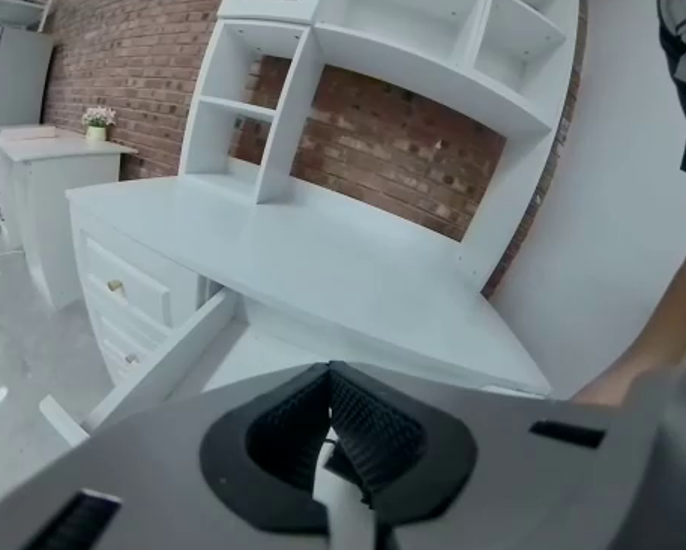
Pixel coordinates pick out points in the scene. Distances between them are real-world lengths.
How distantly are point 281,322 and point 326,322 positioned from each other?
0.410ft

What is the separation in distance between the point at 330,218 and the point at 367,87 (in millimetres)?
507

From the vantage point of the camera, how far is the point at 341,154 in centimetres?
76.8

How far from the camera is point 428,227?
2.848 ft

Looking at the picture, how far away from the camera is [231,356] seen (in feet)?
1.047

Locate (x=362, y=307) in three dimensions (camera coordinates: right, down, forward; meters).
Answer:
(0.029, 0.048, 0.340)

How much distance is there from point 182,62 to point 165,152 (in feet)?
1.440

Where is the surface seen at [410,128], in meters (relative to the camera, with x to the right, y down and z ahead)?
(0.257, -0.523, 0.709)

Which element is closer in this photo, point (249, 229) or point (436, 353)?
point (436, 353)

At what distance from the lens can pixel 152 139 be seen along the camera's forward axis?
2.493 ft

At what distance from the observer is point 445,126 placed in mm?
694

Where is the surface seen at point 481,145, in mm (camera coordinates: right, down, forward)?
(534, -471, 708)

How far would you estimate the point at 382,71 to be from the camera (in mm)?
525

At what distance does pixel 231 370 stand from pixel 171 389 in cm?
8.9

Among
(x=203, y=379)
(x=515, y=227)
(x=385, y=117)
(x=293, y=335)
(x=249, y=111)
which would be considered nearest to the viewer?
(x=203, y=379)

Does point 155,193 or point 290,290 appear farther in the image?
point 155,193

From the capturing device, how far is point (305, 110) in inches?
23.81

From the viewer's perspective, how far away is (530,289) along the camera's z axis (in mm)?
764

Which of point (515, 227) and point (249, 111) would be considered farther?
point (515, 227)

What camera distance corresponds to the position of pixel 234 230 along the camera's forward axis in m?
0.398

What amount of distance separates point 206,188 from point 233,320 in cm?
41.7

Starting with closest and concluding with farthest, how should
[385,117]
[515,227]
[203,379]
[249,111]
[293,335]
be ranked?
[203,379]
[293,335]
[249,111]
[515,227]
[385,117]

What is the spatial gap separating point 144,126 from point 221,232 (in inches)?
41.64
